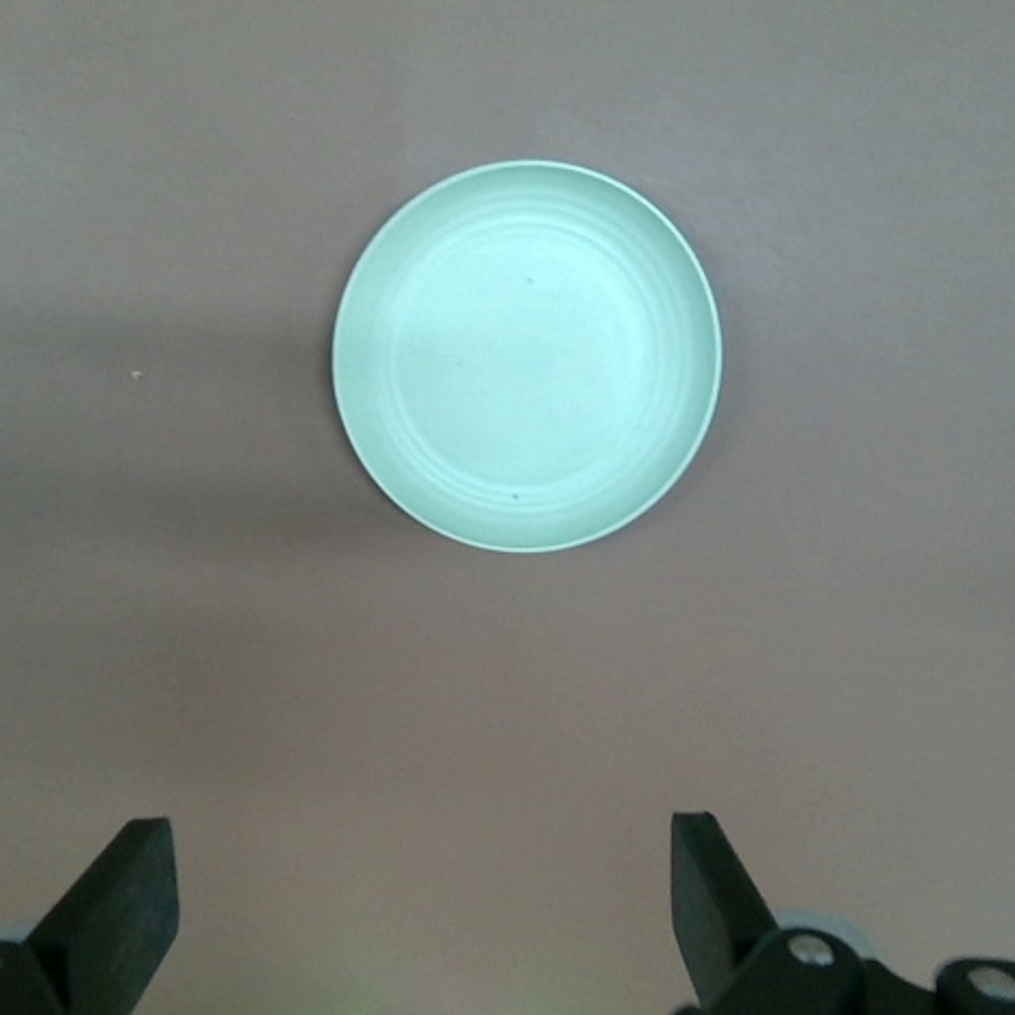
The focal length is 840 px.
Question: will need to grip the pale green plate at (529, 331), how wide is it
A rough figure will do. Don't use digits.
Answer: Two hundred twenty-seven millimetres.

